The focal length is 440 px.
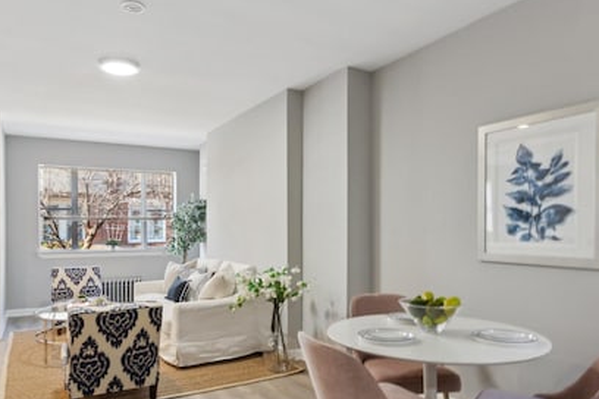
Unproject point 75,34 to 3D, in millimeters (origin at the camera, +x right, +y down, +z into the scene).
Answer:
(-1544, -1129, 3012)

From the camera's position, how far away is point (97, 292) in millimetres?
5036

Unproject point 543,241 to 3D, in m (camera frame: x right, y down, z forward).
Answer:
(1.37, 0.25, 2.65)

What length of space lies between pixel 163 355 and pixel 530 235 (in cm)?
322

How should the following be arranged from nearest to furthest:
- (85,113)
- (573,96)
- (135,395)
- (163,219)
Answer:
(573,96)
(135,395)
(85,113)
(163,219)

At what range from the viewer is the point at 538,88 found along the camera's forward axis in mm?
2761

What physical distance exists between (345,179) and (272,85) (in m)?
1.21

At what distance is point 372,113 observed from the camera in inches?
155

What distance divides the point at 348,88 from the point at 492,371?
93.9 inches

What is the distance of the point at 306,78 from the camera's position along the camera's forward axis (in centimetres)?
412

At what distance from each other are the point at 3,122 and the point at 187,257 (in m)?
3.36

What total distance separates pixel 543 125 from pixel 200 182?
560cm

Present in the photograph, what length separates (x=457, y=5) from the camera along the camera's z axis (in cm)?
289

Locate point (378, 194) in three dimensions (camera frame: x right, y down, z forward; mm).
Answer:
(643, -33, 3826)

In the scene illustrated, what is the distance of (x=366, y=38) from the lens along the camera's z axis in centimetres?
333

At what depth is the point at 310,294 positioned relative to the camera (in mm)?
4188

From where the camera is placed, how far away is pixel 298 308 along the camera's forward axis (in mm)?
4259

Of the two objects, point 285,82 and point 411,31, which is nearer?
point 411,31

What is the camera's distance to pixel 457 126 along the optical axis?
3.21m

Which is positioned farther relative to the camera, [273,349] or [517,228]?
[273,349]

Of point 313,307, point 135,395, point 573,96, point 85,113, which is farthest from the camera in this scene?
point 85,113

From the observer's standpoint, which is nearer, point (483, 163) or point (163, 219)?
point (483, 163)

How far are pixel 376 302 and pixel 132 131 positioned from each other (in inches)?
176
